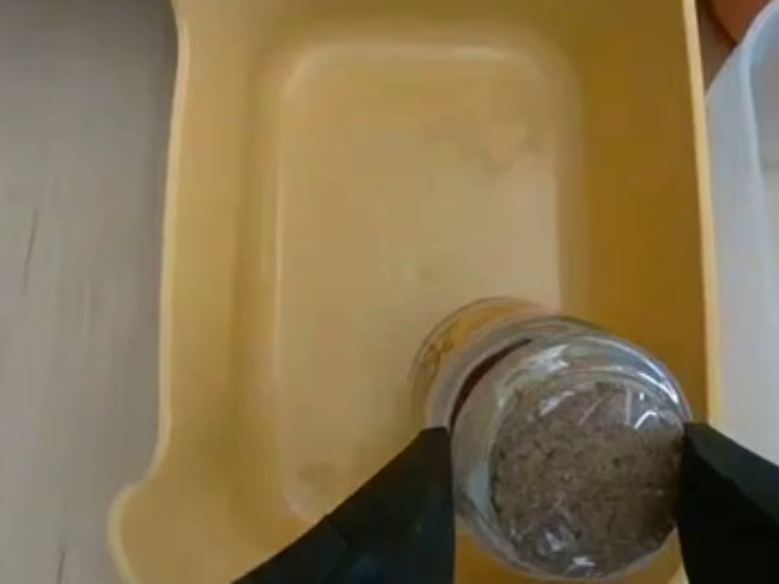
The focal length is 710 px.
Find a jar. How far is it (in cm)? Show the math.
Position in the image: (560, 404)
Edges: (525, 571), (562, 318)
Size in pixels = sqrt((562 - 525)^2 + (571 - 318)^2) = 256 px
Actual size: about 4.0 cm
Depth = focal length * actual size / size in pixels = 710 * 4.0 / 256 = 11.1 cm
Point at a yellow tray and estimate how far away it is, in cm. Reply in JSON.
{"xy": [439, 133], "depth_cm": 18.9}
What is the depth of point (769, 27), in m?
0.129
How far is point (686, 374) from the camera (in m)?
0.133
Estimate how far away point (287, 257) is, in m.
0.181
